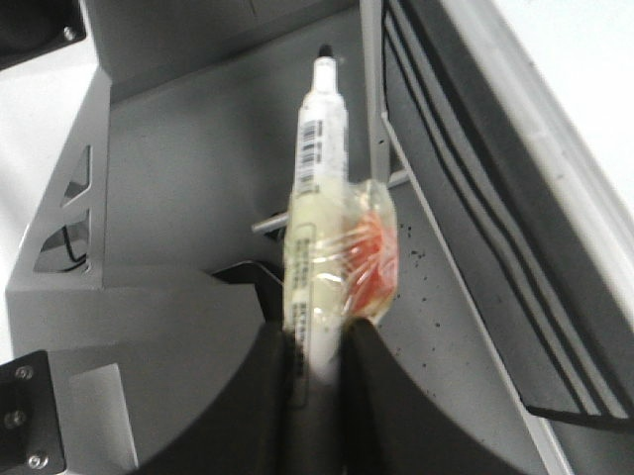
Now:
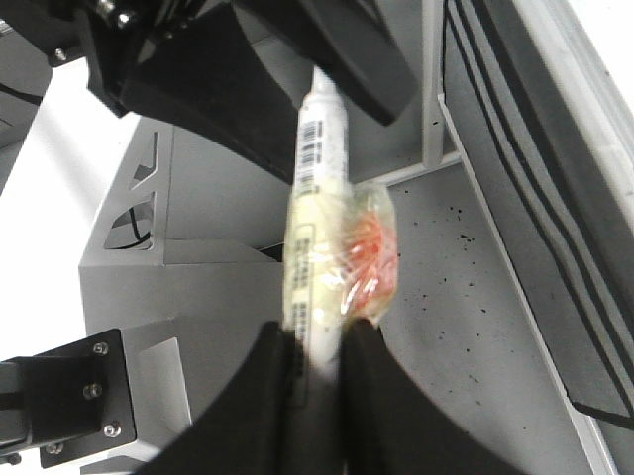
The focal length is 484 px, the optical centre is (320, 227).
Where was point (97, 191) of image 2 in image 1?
[25, 209]
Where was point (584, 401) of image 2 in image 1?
[537, 403]
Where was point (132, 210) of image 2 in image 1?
[65, 230]
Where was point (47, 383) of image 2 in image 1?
out of view
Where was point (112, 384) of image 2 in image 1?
[37, 411]
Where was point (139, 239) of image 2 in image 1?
[74, 262]
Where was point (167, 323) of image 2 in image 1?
[106, 348]
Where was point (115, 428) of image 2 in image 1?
[41, 459]
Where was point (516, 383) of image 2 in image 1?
[472, 396]
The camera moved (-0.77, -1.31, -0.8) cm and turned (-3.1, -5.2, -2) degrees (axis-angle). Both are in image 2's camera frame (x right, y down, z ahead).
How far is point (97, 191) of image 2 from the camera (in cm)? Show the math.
Same point in image 1: (25, 209)
Lens distortion: small
With the camera's turn undone = (25, 209) rotated by (3.1, 5.2, 2) degrees = (82, 175)
Disparity in y = 175 − 191 = -16 px
Pixels from centre = 175 − 227 = -52 px
Depth = (focal length × move down − pixels from centre × move ahead) ÷ disparity = (484 × (-1.31) − (-52) × (-0.8)) ÷ (-16) = (-634.04 − 41.6) ÷ (-16) = -675.64 ÷ (-16) = 42.2 cm
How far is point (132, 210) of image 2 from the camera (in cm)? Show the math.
Same point in image 1: (65, 230)
Lens distortion: small
With the camera's turn undone = (65, 230) rotated by (3.1, 5.2, 2) degrees = (119, 196)
Disparity in y = 196 − 210 = -14 px
Pixels from centre = 196 − 227 = -31 px
Depth = (focal length × move down − pixels from centre × move ahead) ÷ disparity = (484 × (-1.31) − (-31) × (-0.8)) ÷ (-14) = (-634.04 − 24.8) ÷ (-14) = -658.84 ÷ (-14) = 47.1 cm
